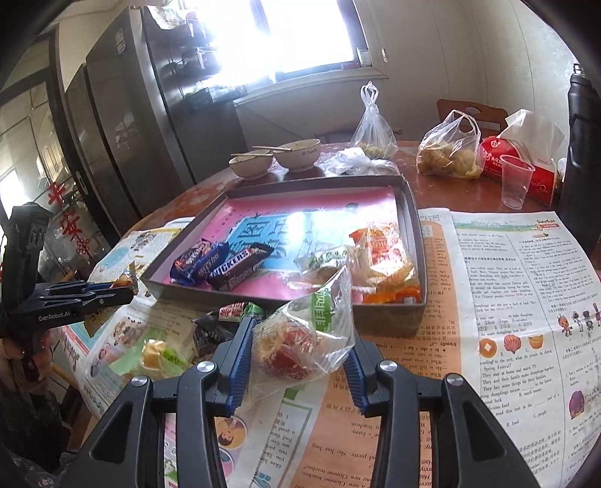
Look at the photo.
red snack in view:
yes
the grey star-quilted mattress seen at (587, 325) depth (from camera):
not in frame
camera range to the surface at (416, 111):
37.0 in
